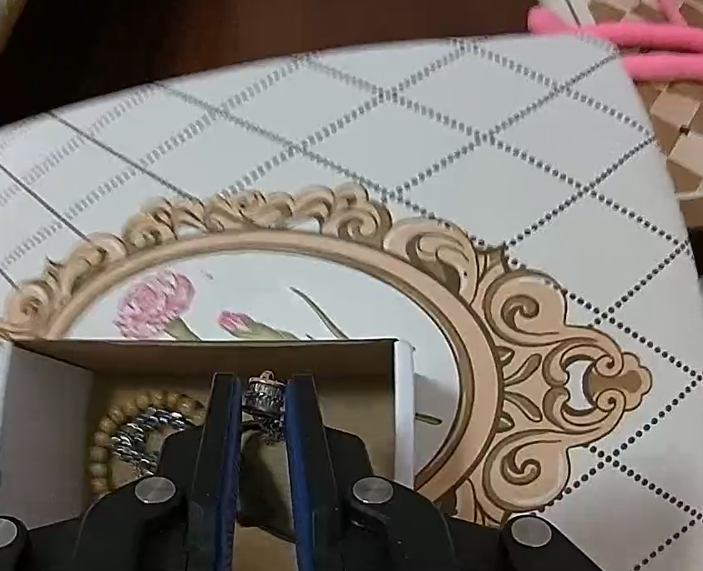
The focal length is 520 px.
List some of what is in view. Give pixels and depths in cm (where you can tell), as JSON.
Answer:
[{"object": "patterned table", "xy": [558, 126], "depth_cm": 26.7}, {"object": "wooden bead bracelet", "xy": [111, 425]}, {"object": "open cardboard box", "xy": [199, 349], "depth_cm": 18.9}, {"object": "small silver pendant", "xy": [264, 391], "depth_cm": 14.0}]

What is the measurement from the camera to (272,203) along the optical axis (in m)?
0.28

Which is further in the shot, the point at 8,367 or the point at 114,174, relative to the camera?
the point at 114,174

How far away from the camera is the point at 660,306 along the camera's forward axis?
0.23m

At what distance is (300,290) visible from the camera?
0.854 feet

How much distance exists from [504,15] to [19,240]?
910 mm

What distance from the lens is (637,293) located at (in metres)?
0.23

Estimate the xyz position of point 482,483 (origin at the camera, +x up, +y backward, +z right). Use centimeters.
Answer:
(-8.9, -21.8, 6.2)

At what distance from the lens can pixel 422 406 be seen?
233 mm

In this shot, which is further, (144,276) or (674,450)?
(144,276)

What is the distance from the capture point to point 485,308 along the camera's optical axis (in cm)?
24.3

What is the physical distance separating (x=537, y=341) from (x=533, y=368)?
0.52 inches

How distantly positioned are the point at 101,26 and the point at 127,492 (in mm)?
1286

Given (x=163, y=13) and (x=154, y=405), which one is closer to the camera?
(x=154, y=405)

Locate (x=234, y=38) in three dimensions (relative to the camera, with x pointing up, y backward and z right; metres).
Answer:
(0.498, -0.935, -0.223)

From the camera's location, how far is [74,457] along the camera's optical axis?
9.22 inches

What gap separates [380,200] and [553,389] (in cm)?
13.0

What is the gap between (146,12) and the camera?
1015mm
